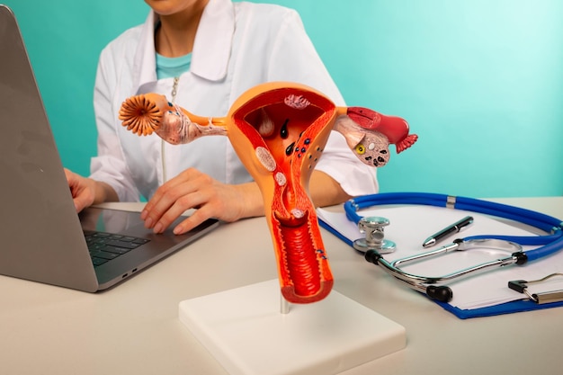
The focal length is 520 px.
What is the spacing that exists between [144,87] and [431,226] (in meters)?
0.69

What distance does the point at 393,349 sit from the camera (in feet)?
1.32

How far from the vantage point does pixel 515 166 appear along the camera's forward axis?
2537 mm

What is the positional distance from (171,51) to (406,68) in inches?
58.6

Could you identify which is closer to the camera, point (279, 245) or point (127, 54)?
point (279, 245)

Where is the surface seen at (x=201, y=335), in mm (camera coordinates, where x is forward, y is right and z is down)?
(418, -65, 120)

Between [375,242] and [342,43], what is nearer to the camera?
[375,242]

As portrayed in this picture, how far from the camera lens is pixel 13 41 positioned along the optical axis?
387 mm

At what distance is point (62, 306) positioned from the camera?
1.61ft

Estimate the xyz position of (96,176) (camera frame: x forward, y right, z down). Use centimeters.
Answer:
(110, -39, -2)

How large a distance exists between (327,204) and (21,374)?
1.85 feet

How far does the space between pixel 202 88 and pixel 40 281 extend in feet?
2.05

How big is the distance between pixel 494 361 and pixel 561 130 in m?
2.47

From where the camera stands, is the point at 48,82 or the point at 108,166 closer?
the point at 108,166

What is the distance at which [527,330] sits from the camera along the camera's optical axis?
43 cm

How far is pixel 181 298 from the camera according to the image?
505 mm

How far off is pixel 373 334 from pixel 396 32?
2.19m

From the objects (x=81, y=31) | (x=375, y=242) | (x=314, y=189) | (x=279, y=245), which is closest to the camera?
(x=279, y=245)

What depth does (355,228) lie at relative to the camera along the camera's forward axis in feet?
2.29

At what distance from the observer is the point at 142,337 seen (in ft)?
1.40

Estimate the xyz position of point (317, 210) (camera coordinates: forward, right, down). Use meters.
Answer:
(0.74, 0.05, 0.03)

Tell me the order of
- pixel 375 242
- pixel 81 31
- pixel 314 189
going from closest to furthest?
pixel 375 242
pixel 314 189
pixel 81 31

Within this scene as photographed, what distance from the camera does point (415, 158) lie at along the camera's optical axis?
2475 mm
